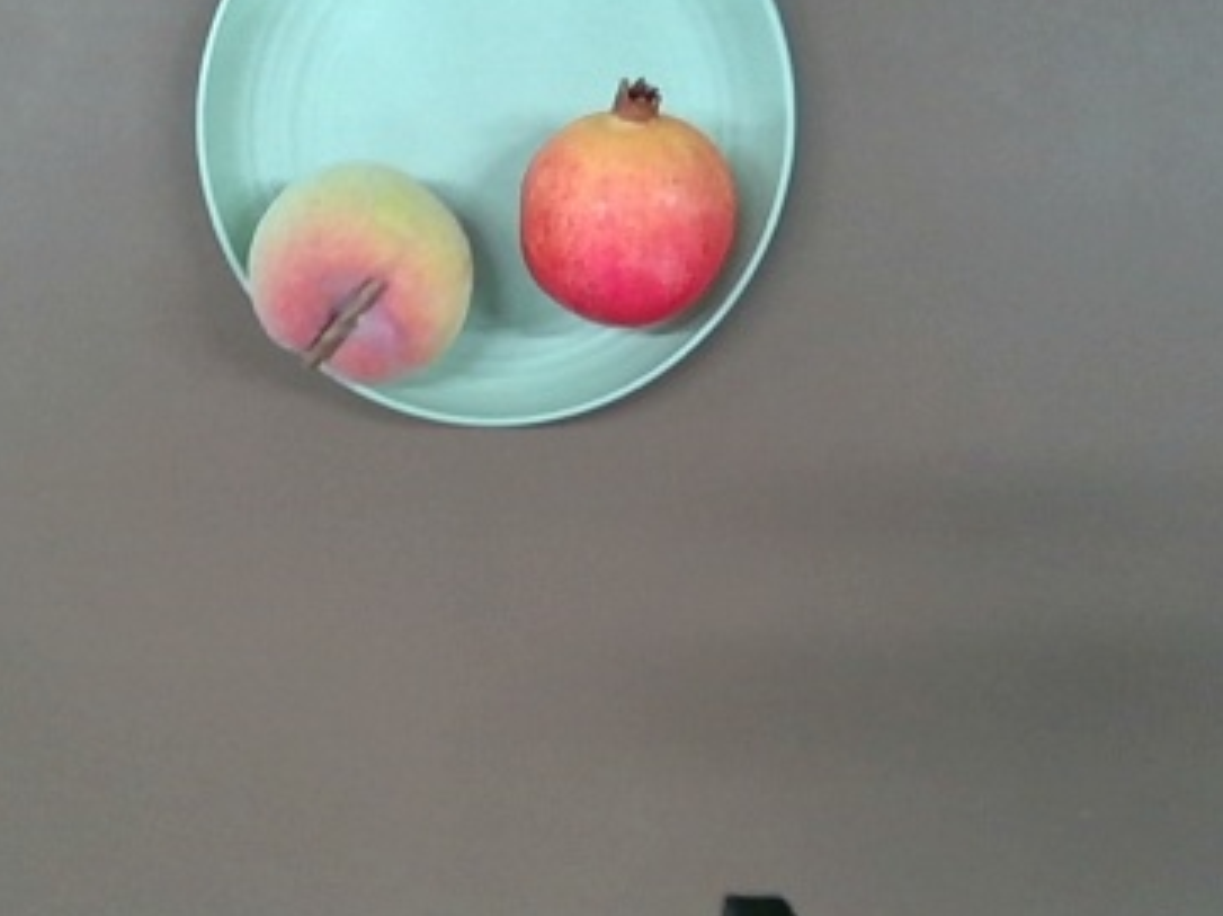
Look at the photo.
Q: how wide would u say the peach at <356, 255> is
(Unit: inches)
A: 3.2 in
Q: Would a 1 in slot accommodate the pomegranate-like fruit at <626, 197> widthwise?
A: no
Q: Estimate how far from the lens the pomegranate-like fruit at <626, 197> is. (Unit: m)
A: 0.441 m
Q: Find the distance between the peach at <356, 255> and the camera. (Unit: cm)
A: 45.7 cm
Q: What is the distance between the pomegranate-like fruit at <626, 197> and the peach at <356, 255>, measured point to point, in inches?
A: 3.7 in
